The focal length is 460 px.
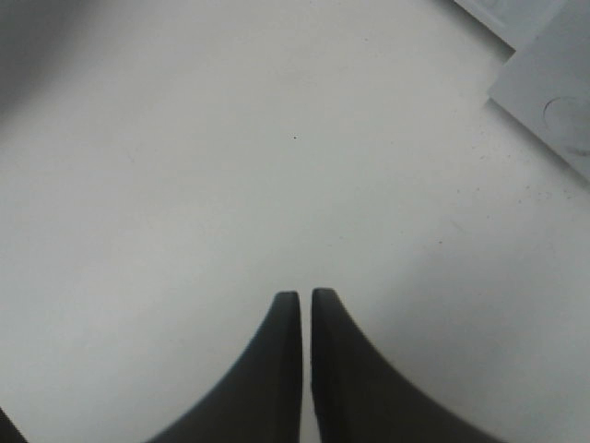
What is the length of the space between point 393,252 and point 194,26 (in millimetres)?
188

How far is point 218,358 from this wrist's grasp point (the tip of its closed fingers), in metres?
0.144

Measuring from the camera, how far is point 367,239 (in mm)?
264

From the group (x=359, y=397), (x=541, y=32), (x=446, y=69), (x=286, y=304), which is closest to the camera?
(x=359, y=397)

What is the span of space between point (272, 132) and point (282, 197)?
4.1cm

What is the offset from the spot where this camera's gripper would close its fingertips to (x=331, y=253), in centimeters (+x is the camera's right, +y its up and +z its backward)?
(2.0, 0.4, -14.1)

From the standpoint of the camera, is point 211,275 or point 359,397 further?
point 211,275

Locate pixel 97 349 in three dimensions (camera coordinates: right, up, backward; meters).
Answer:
(-0.106, -0.077, -0.250)

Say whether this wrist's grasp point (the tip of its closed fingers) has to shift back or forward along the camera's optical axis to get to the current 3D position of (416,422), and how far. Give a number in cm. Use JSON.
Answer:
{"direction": "back", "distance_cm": 5.4}

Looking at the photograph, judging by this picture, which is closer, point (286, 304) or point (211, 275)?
point (286, 304)

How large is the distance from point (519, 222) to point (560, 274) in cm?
3.6

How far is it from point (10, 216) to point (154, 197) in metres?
0.080

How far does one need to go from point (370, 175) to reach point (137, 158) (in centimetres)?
13.8

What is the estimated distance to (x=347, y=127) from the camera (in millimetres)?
278

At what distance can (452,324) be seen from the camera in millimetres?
256

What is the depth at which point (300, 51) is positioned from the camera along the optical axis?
0.951 ft

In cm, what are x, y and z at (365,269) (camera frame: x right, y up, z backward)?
(3.9, -3.6, -26.0)

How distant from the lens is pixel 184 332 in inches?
9.92

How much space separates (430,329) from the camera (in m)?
0.255

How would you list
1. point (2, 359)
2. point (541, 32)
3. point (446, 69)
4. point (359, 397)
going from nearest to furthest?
1. point (359, 397)
2. point (541, 32)
3. point (2, 359)
4. point (446, 69)

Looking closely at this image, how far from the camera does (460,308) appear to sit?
0.258 metres

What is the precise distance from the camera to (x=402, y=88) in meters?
0.285

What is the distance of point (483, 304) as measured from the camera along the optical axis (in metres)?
0.260

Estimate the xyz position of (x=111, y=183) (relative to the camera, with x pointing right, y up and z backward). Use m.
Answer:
(-0.108, 0.013, -0.270)

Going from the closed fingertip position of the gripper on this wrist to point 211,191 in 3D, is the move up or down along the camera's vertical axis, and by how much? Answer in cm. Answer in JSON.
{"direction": "up", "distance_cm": 3.9}

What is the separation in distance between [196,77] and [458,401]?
239 millimetres
